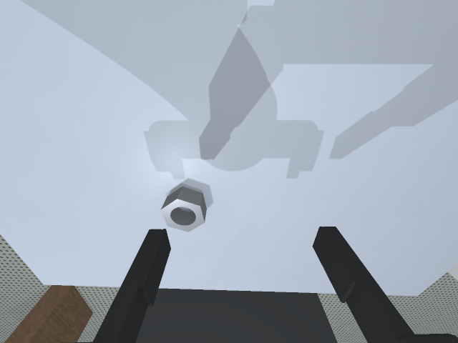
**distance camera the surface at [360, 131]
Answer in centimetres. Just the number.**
14.7

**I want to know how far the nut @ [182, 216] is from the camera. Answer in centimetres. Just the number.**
18.3

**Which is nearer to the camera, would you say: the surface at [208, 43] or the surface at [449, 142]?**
surface at [208, 43]

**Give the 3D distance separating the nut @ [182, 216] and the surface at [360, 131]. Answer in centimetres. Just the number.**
18.6

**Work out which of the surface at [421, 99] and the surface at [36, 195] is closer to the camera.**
surface at [421, 99]

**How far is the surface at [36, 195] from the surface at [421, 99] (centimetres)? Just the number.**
36.5

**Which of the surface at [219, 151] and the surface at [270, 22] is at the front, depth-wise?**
surface at [270, 22]

